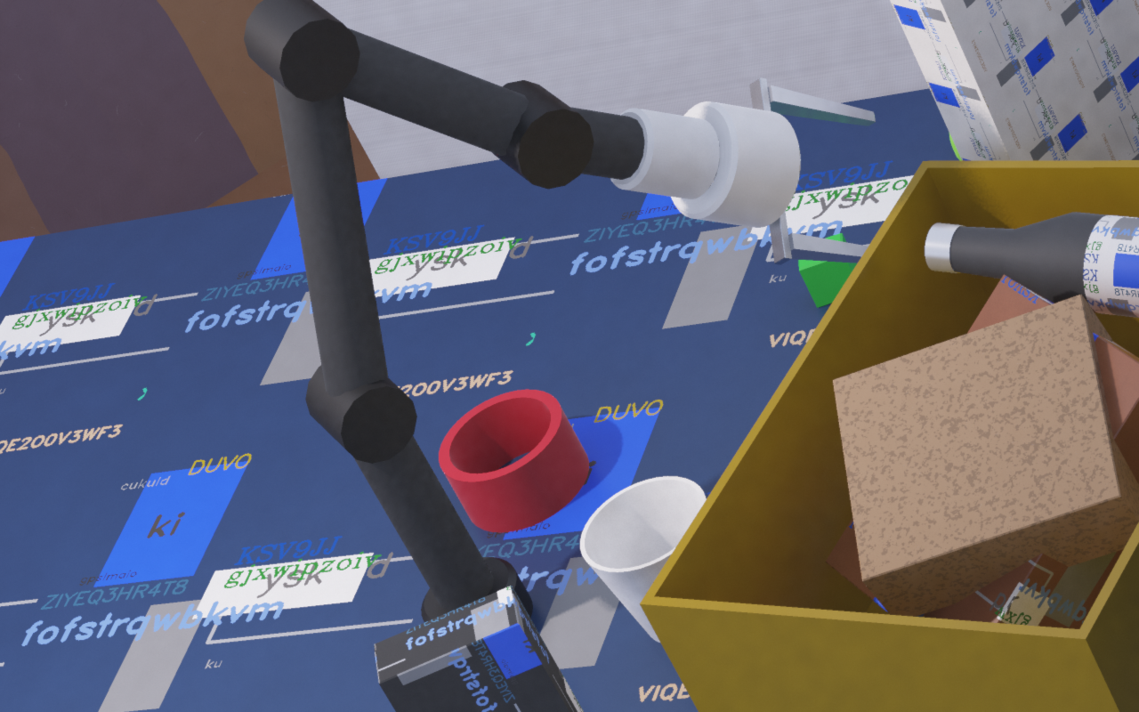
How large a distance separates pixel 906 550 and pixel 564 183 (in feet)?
1.162

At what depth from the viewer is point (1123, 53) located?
267.7 cm

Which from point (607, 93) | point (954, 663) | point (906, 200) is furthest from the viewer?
point (607, 93)

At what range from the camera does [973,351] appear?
244.3cm

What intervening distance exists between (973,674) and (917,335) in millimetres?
380

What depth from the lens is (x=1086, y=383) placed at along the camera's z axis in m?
2.394

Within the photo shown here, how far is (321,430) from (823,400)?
569mm

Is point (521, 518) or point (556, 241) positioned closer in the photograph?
point (521, 518)

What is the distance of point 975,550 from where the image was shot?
7.799ft

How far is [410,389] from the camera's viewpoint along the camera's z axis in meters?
3.001

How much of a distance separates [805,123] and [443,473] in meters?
0.397

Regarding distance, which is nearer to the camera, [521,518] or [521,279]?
[521,518]

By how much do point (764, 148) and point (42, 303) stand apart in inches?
33.94

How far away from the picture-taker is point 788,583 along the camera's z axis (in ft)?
8.285

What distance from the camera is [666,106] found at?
159.11 inches

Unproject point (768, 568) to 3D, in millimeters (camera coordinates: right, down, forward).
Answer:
(121, 129, 2508)

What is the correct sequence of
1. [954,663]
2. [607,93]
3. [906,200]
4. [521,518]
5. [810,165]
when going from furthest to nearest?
[607,93], [810,165], [521,518], [906,200], [954,663]

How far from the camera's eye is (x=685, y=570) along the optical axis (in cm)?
244.0

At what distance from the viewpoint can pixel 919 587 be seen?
7.889 ft

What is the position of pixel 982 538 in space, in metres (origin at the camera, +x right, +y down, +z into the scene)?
(0.237, 0.105, 2.371)

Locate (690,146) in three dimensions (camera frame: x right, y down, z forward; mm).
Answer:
(77, -134, 2633)

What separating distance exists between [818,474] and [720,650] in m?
0.182
